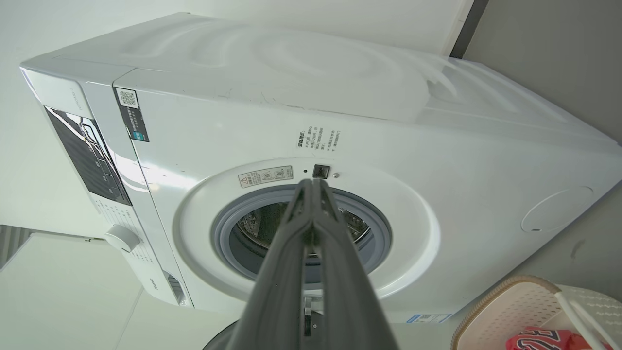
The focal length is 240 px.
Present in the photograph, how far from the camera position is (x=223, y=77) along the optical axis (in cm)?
29.3

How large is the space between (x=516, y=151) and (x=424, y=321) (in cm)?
59.1

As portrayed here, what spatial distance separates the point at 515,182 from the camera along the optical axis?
1.076 ft

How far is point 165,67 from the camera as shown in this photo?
289mm

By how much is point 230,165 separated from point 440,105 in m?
0.302

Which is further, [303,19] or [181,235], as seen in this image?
[303,19]

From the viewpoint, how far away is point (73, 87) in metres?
0.249

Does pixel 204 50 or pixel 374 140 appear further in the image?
pixel 204 50

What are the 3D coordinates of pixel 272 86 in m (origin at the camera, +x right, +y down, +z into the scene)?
(-0.044, -0.104, 0.292)

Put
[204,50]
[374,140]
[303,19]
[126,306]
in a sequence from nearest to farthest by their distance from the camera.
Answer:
[374,140] → [204,50] → [303,19] → [126,306]

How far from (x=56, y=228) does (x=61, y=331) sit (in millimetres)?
584

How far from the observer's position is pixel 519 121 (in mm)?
337

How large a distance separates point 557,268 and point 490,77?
44.1 centimetres

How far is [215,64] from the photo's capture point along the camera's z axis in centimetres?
31.9

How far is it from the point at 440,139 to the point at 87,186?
0.505 m

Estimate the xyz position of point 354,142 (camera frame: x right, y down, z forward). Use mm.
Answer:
(54, -35, 286)

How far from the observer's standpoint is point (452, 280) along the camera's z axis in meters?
0.509

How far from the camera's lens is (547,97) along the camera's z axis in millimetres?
483

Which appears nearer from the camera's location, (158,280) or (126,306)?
(158,280)

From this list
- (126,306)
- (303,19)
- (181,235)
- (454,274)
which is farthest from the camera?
(126,306)

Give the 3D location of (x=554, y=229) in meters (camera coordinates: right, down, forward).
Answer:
(0.435, 0.102, 0.402)

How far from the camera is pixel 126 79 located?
0.837 feet

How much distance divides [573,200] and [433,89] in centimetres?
28.0
